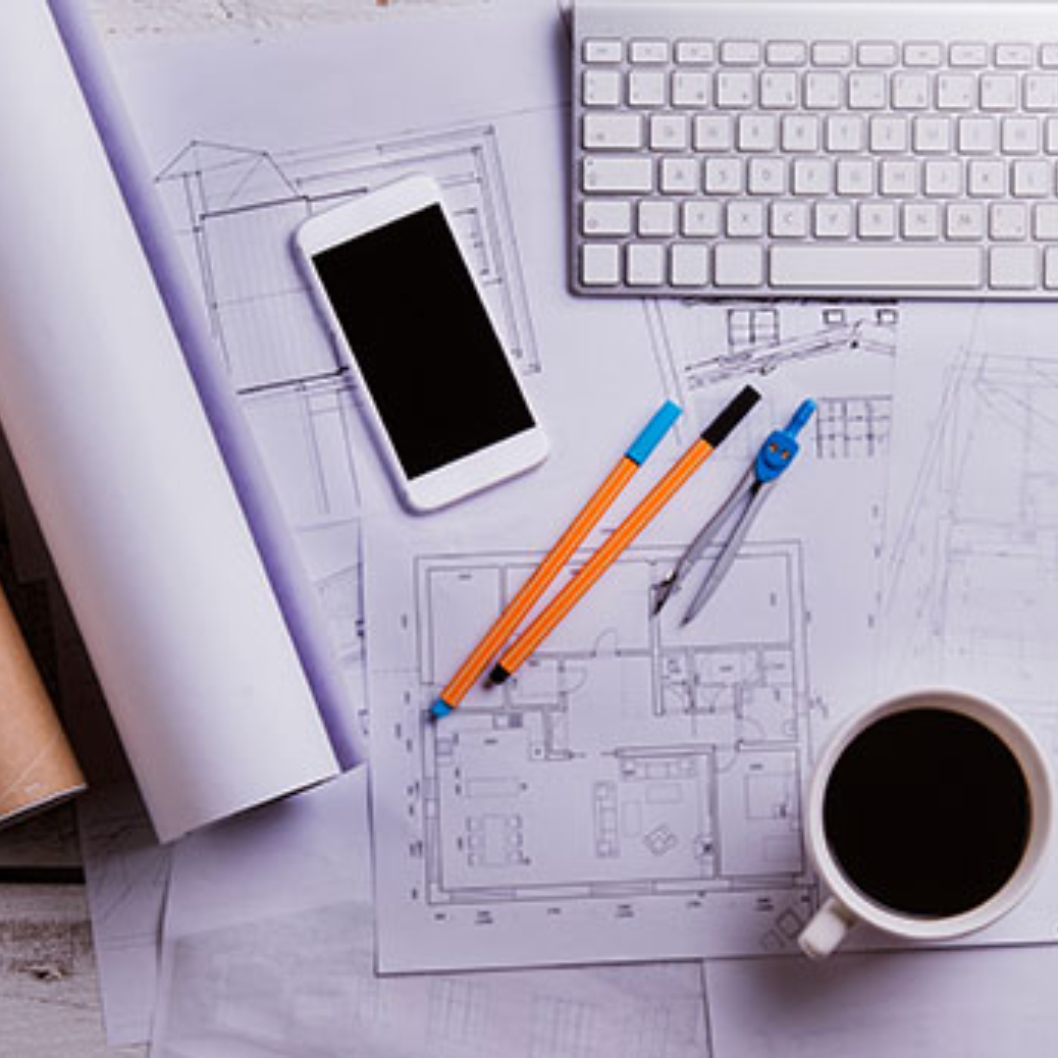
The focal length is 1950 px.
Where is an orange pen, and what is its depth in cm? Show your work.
Position in the image: (554, 558)
Endpoints: (432, 717), (674, 405)
Apparent span = √((674 − 432)² + (717 − 405)²) = 395 px
Actual span ≈ 16.8 cm
Depth = focal length × actual span ÷ apparent span = 1950 × 16.8 ÷ 395 = 82.9 cm
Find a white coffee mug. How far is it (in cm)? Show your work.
Position in the image: (869, 909)
Endpoints: (805, 952), (1022, 723)
Apparent span = √((1022 − 805)² + (952 − 723)²) = 315 px
Actual span ≈ 12.0 cm
Depth = focal length × actual span ÷ apparent span = 1950 × 12.0 ÷ 315 = 74.3 cm
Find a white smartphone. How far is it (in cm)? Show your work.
Position in the image: (420, 344)
Endpoints: (356, 200), (481, 487)
Apparent span = √((481 − 356)² + (487 − 200)²) = 313 px
Actual span ≈ 13.3 cm
Depth = focal length × actual span ÷ apparent span = 1950 × 13.3 ÷ 313 = 82.9 cm
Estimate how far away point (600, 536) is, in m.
0.83
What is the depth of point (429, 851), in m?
0.82
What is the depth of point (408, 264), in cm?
83.0
